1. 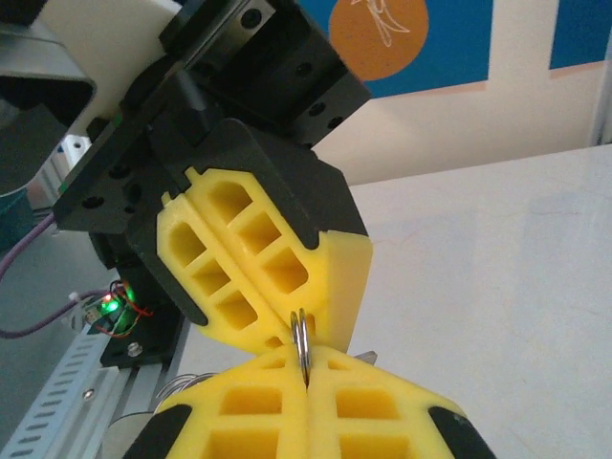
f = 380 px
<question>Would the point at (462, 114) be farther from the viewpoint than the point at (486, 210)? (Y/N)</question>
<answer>Y.</answer>
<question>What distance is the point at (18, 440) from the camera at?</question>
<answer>Around 11.8 inches.</answer>
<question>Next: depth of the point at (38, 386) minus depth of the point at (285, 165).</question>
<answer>Around 9.8 inches.</answer>
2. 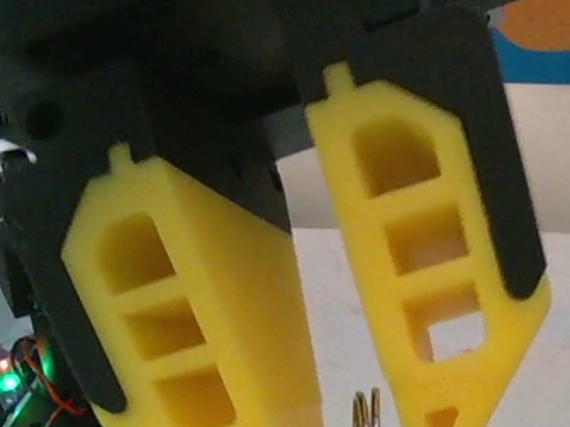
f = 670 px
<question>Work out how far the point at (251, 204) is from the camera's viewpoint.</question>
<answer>Around 5.1 inches.</answer>
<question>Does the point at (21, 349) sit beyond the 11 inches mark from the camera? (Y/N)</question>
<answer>Y.</answer>
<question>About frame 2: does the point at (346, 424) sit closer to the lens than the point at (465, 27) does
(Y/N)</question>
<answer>N.</answer>
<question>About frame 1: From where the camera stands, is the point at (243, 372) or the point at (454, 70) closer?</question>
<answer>The point at (243, 372).</answer>
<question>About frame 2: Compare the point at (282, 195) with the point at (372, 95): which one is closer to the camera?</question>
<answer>The point at (372, 95).</answer>
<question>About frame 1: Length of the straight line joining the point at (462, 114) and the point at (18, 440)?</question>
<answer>Around 29.0 inches.</answer>
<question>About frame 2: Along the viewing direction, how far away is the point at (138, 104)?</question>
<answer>Around 3.9 inches.</answer>
